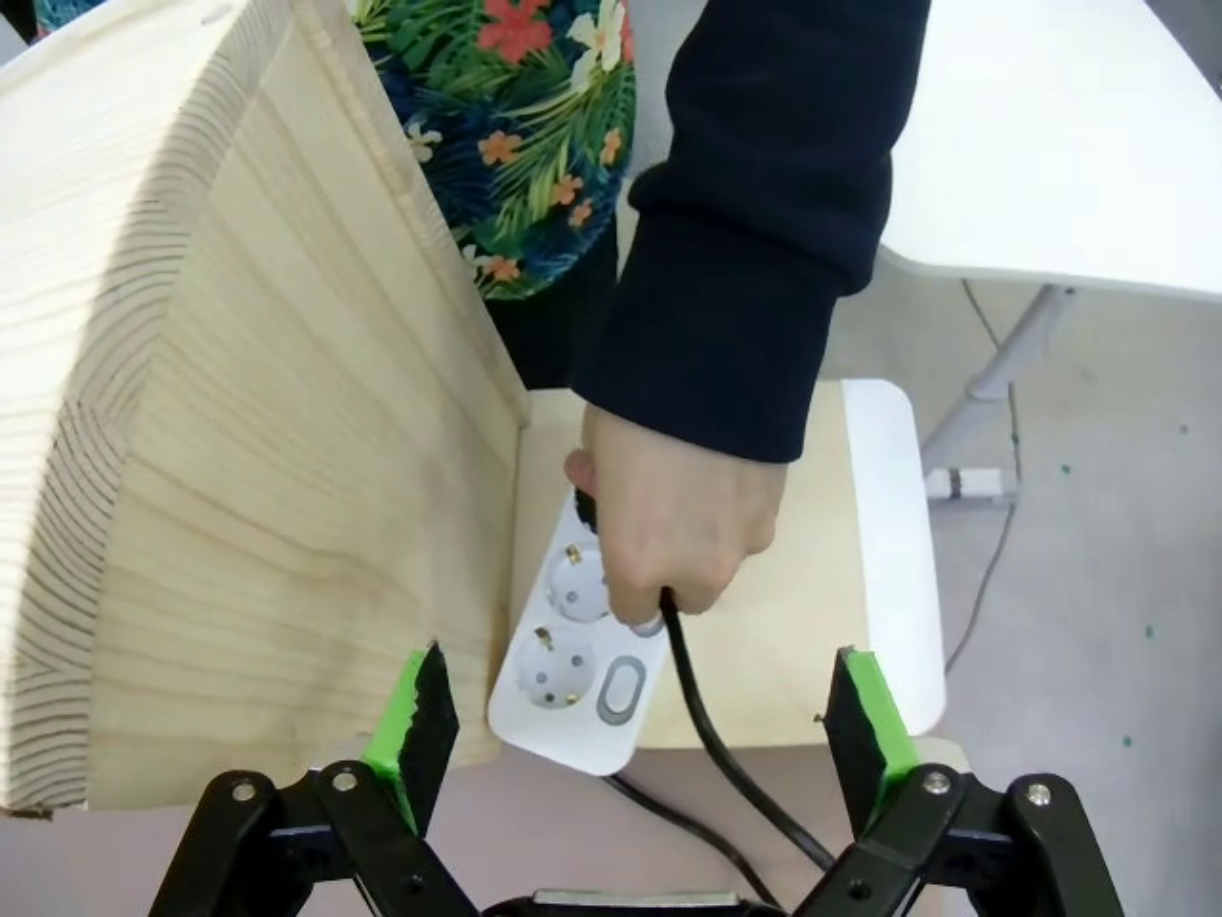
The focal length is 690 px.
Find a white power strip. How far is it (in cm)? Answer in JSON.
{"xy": [579, 677], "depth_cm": 30.0}
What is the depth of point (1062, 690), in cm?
111.5
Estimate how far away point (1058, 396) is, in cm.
133.0
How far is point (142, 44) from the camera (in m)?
0.114
